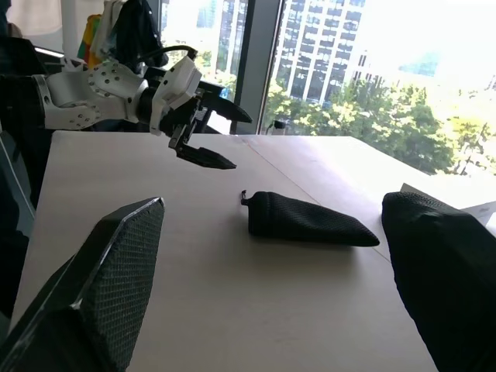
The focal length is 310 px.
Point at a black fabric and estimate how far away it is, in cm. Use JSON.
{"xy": [443, 251], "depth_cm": 6.7}
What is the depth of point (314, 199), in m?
0.496
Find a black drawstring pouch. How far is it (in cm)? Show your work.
Location: (277, 216)
Edge pixels: (249, 212), (362, 224)
Size in pixels = √((362 − 249)² + (224 − 212)²) = 114 px
True size ≈ 14.6 cm
Depth = focal length × true size / size in pixels = 310 × 14.6 / 114 = 39.7 cm
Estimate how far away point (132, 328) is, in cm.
7.1
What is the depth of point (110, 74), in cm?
36.1
